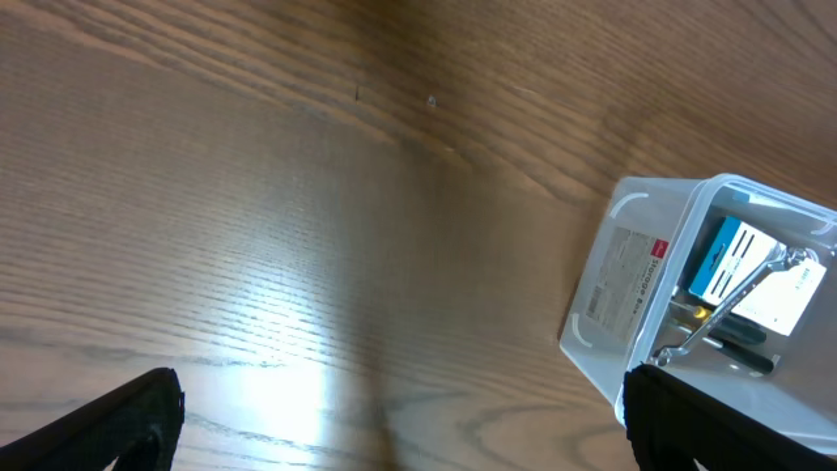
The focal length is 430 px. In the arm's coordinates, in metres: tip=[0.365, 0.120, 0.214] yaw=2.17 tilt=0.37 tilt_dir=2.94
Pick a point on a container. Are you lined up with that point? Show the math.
Container: at (663, 213)
Going straight down, the gripper lands at: (338, 221)
Offset right in the image: about 0.221 m
Offset up in the image: about 0.010 m
Image right, in the arm's axes = (cos(yaw), sin(yaw)) = (cos(2.17), sin(2.17)) = (-0.564, 0.826)
Image up, in the arm's axes = (-sin(yaw), cos(yaw)) = (-0.826, -0.564)
Move = offset right * image right + offset up * image up = 0.221 * (-0.564, 0.826) + 0.010 * (-0.826, -0.564) = (-0.133, 0.177) m
Goal = tip + move = (0.365, 0.120) + (-0.133, 0.177) = (0.232, 0.297) m
Distance to move = sqrt((-0.133)^2 + 0.177^2) = 0.221 m
Lined up (within 0.02 m)? 0.221 >= 0.02, so no
